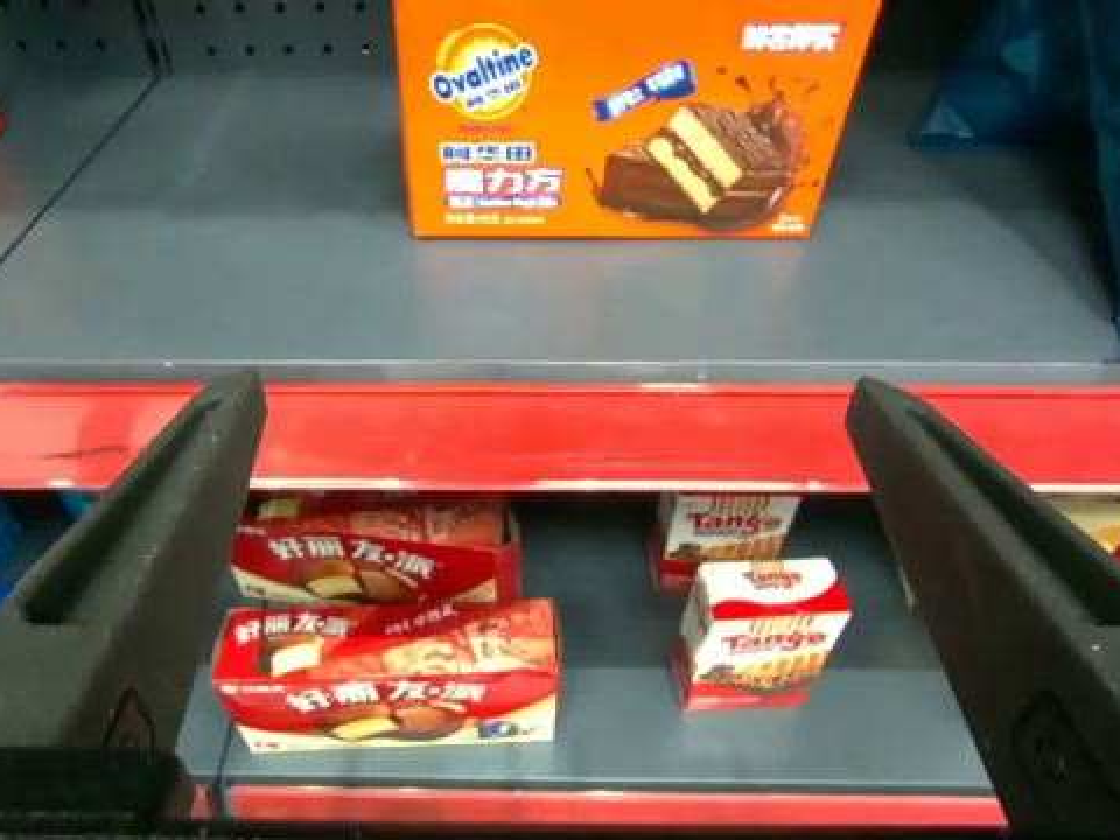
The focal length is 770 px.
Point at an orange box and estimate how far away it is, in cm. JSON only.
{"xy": [633, 117], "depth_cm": 30.3}
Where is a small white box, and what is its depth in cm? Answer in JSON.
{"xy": [764, 631], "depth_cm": 53.4}
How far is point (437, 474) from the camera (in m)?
0.29
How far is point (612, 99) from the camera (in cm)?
29.8
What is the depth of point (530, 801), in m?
0.57
